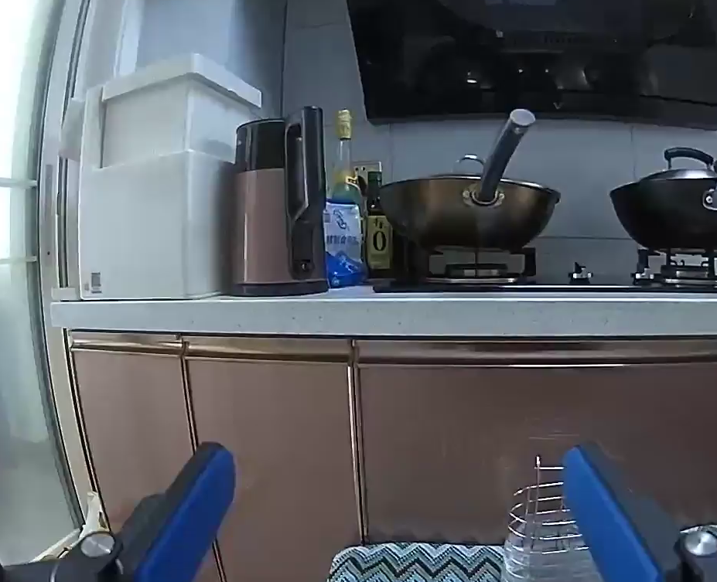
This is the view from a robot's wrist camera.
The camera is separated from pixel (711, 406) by 48 cm.
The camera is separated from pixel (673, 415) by 49 cm.
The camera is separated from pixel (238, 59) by 92 cm.
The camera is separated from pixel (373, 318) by 57 cm.
